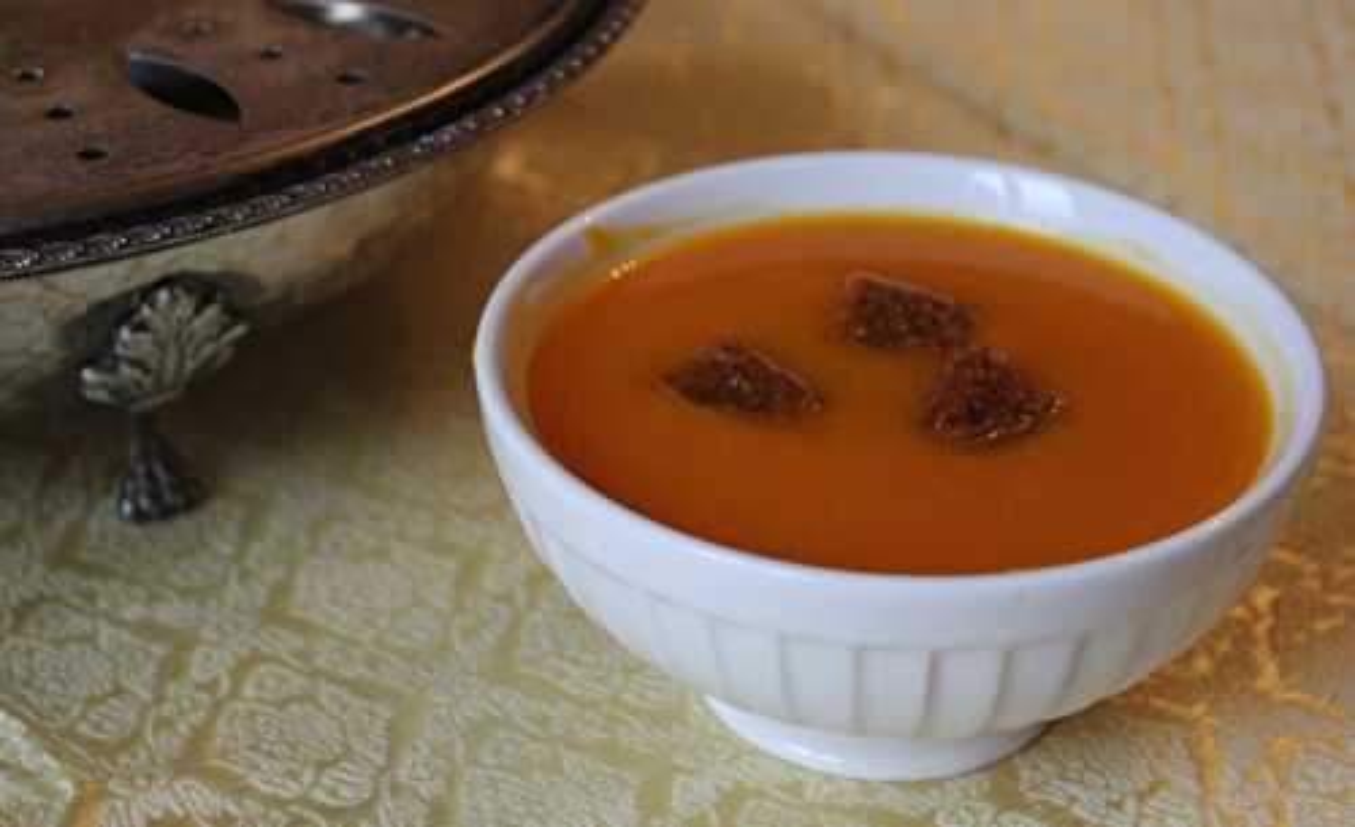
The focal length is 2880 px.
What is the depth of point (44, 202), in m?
0.50
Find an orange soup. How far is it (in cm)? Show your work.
Position in the image: (887, 410)
Opposite edges: (529, 378), (1266, 421)
Size in pixels = √((1266 - 529)² + (421 - 378)²) = 738 px
Physical size ≈ 12.9 cm
Distance = focal length × physical size / size in pixels = 2880 × 12.9 / 738 = 50.3 cm
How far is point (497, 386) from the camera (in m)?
0.49
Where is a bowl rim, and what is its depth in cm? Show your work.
Position in the image: (814, 573)
Opposite edges: (481, 345), (1318, 427)
Size in pixels = √((1318 - 481)² + (427 - 345)²) = 841 px
Physical size ≈ 14.1 cm
Distance = focal length × physical size / size in pixels = 2880 × 14.1 / 841 = 48.3 cm
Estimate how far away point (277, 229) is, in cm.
53.0
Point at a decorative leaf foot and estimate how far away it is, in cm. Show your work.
Position in the image: (158, 378)
Opposite edges: (136, 521), (180, 275)
Size in pixels = √((180 - 136)² + (521 - 275)²) = 250 px
Physical size ≈ 4.7 cm
Distance = focal length × physical size / size in pixels = 2880 × 4.7 / 250 = 54.1 cm
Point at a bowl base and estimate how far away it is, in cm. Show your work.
Position in the image: (871, 749)
Opposite edges: (716, 717), (1039, 733)
Size in pixels = √((1039 - 716)² + (733 - 717)²) = 323 px
Physical size ≈ 5.6 cm
Distance = focal length × physical size / size in pixels = 2880 × 5.6 / 323 = 49.9 cm
